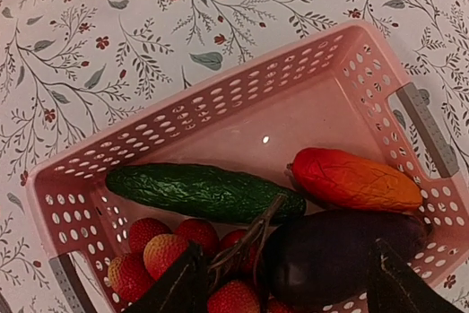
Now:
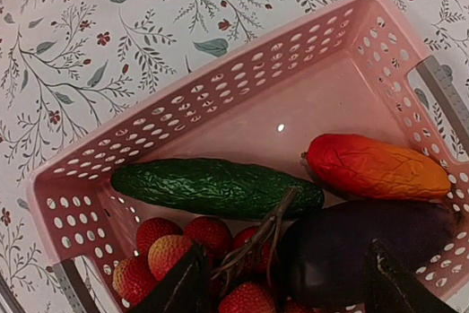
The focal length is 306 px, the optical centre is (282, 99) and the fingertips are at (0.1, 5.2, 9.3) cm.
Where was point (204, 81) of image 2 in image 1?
[204, 93]
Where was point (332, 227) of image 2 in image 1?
[314, 232]
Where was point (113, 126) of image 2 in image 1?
[117, 130]
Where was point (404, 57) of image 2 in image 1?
[386, 82]
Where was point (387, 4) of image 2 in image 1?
[374, 34]
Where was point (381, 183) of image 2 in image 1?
[359, 195]
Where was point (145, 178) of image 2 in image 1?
[141, 180]
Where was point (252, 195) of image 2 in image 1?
[241, 200]
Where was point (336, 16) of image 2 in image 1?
[327, 41]
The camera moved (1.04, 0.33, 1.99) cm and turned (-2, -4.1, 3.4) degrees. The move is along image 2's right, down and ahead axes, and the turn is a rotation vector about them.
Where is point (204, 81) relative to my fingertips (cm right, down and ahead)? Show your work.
Match in image 1: (204, 93)
Lens distortion: small
Corrected for the turn = (204, 93) rotated by (2, 4.1, -3.4) degrees = (226, 86)
Shift in x = 226 - 204 = 22 px
Pixels from centre = 226 - 282 = -56 px
Depth = (focal length * move right - pixels from centre * move ahead) / shift = (306 * 1.04 - (-56) * 1.99) / 22 = (318.24 - (-111.44)) / 22 = 429.68 / 22 = 19.5 cm
Right of the camera = (x - centre x) * depth / focal length = (204 - 282) * 19.5 / 306 = -5.0 cm
Down from the camera = (y - centre y) * depth / focal length = (81 - 99) * 19.5 / 306 = -1.1 cm
From the fingertips = (right, down, depth) - fingertips = (-5.0, -1.1, 19.5) - (0.1, 5.2, 9.3) = (-5.1, -6.3, 10.2) cm
Between the fingers? no
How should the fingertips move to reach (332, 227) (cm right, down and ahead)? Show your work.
Match in image 1: (314, 232)
Lens distortion: large, but it has little effect on this depth
Corrected for the turn = (314, 232) rotated by (2, 4.1, -3.4) degrees = (343, 218)
Shift in x = 343 - 332 = 11 px
Pixels from centre = 343 - 282 = 61 px
Depth = (focal length * move right - pixels from centre * move ahead) / shift = (306 * 1.04 - 61 * 1.99) / 11 = (318.24 - 121.39) / 11 = 196.85 / 11 = 17.9 cm
Right of the camera ~ 3.1 cm
Down from the camera ~ 8.0 cm
From the fingertips = (right, down, depth) - fingertips = (3.1, 8.0, 17.9) - (0.1, 5.2, 9.3) = (3.0, 2.8, 8.6) cm
Between the fingers? no
